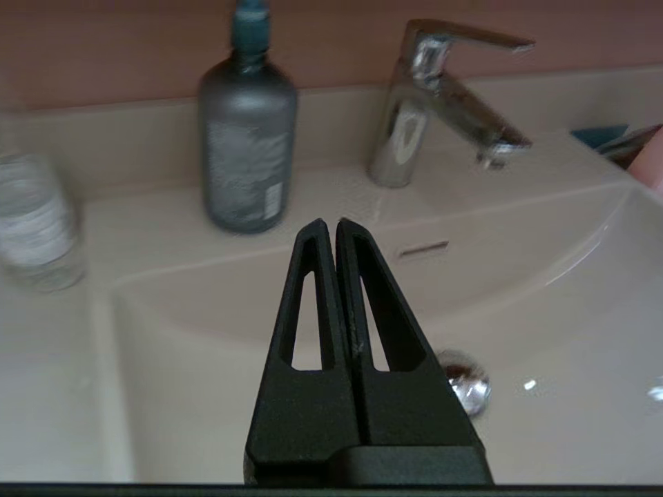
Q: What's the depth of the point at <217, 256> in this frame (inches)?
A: About 15.1 in.
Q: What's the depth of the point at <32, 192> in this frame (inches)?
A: About 13.2 in.
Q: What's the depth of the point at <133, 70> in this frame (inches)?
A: About 14.3 in.
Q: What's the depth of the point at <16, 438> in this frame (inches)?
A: About 11.9 in.
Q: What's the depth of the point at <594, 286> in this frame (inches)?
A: About 20.3 in.
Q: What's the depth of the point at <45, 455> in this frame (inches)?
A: About 11.7 in.
